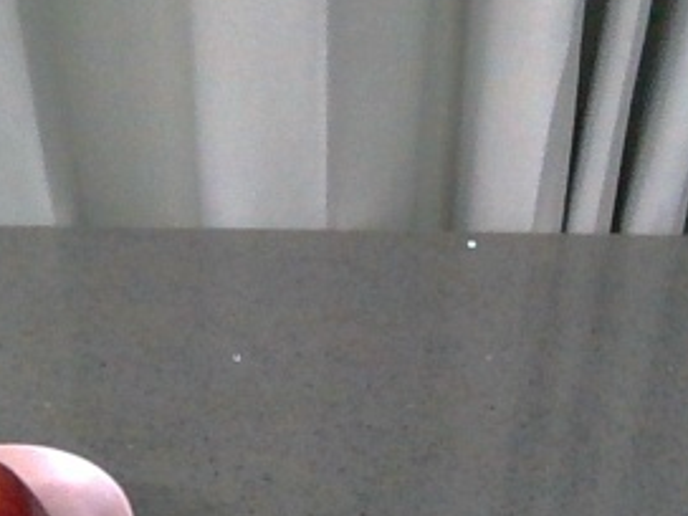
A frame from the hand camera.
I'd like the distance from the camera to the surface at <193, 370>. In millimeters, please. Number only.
555
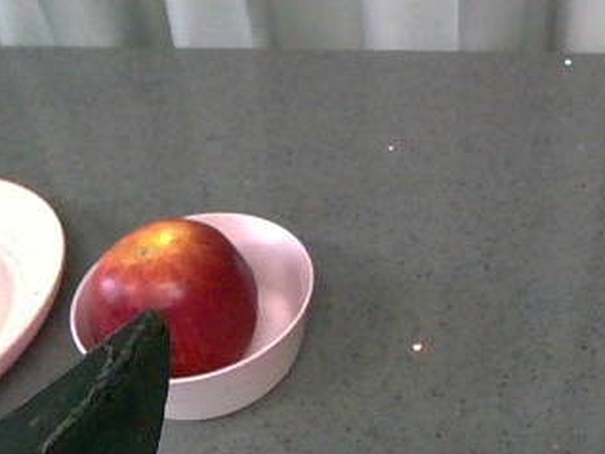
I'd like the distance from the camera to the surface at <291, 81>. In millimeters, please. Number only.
675
